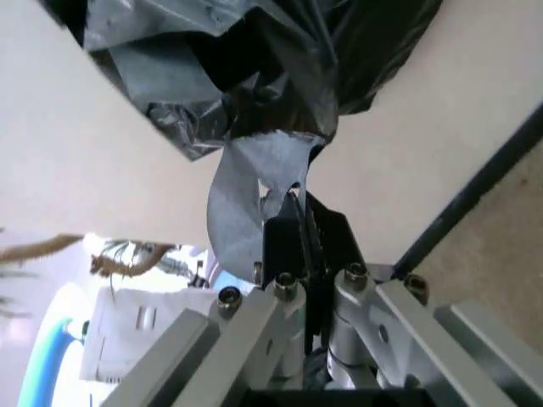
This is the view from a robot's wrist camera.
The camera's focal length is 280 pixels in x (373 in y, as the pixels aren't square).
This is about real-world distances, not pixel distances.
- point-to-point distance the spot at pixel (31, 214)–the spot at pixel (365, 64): 69.5 cm
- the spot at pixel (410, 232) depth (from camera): 67.3 cm
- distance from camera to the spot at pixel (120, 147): 47.8 cm
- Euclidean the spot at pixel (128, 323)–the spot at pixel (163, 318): 13.7 cm
